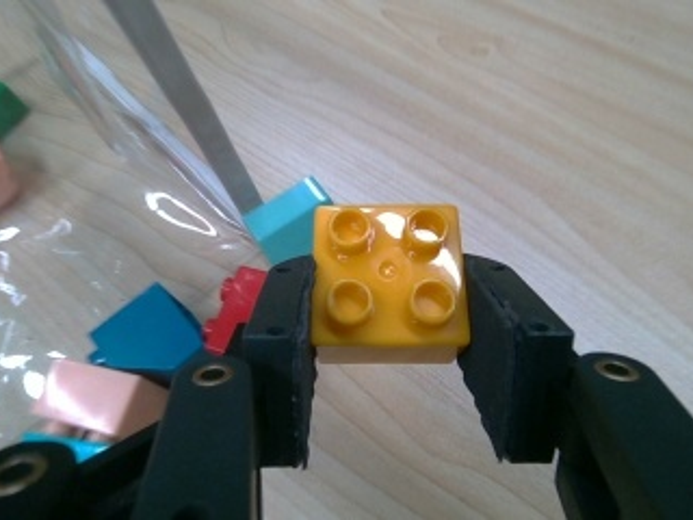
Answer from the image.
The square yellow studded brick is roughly 2.9 cm across.
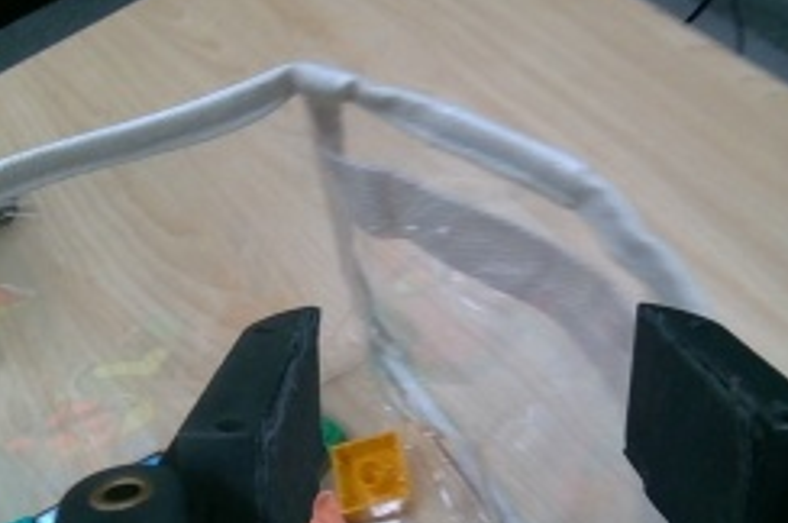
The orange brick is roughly 3.5 cm across.
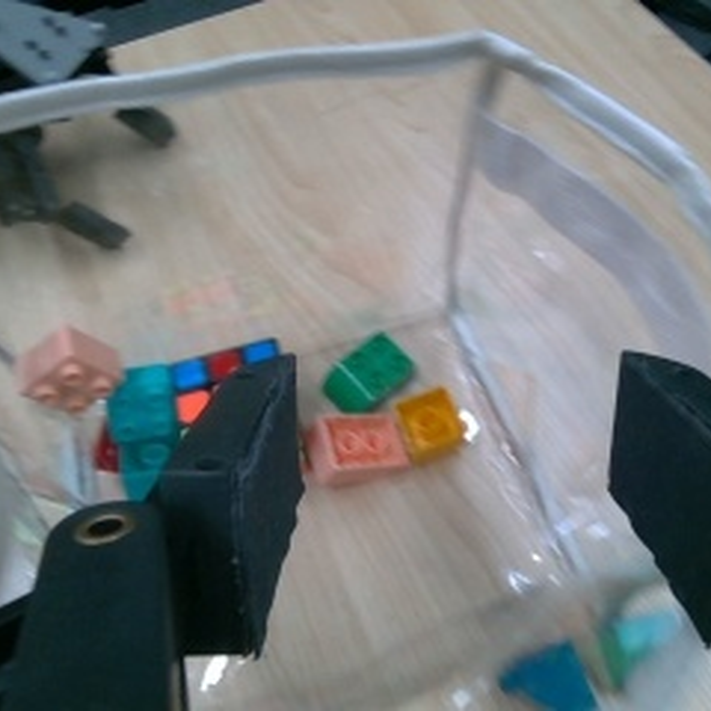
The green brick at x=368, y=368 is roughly 4.9 cm across.
